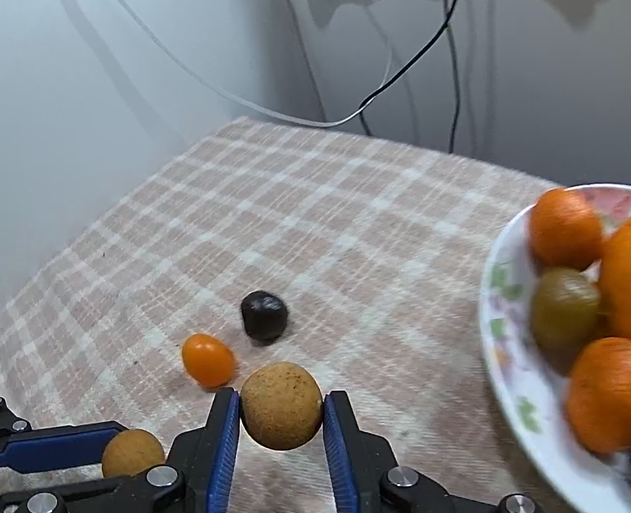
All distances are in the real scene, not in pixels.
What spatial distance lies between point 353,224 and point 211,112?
0.28 meters

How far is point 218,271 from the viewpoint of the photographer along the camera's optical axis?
24.7 cm

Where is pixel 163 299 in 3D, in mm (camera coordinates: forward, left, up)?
(239, 97, -26)

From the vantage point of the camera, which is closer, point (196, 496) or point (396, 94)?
point (196, 496)

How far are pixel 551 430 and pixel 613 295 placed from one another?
0.06 meters

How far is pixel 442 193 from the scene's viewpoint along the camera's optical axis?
0.826 ft

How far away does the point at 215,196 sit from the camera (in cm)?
32.1

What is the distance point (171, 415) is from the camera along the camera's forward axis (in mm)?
173

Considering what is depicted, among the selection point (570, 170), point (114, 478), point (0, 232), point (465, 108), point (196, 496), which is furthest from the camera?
point (465, 108)

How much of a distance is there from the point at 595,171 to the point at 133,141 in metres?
0.49

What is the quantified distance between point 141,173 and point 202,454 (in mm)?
378

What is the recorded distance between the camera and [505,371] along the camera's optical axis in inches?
4.78

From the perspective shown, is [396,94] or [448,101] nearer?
[448,101]

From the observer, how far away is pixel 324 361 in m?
0.18

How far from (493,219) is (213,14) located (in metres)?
0.38

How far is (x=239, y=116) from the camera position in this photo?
0.47 m

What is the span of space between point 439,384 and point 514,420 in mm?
54

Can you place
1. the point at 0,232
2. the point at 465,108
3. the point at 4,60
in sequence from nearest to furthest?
1. the point at 4,60
2. the point at 0,232
3. the point at 465,108

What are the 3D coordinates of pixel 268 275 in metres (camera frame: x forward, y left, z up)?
(0.233, 0.028, -0.011)

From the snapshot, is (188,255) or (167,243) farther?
(167,243)

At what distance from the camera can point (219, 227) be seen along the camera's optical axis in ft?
0.93

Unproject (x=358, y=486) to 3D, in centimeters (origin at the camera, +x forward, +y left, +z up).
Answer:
(7.2, -1.0, -4.7)

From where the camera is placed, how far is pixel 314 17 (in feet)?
1.47
